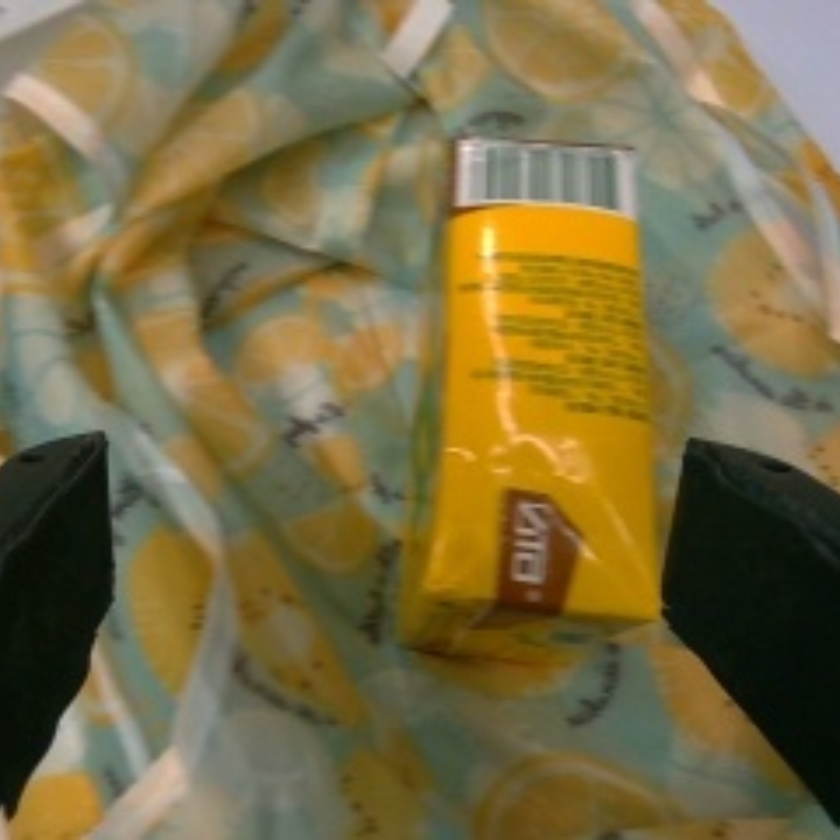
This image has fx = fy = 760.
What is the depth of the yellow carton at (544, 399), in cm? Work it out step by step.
True size ≈ 4.1 cm
Endpoints: (441, 393), (654, 407)
Apparent size = sqrt((654 - 441)^2 + (407 - 393)^2) = 213 px
Depth = focal length * true size / apparent size = 760 * 4.1 / 213 = 14.6 cm
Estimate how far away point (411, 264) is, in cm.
23.1
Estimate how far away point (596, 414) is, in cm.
14.3
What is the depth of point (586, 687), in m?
0.174
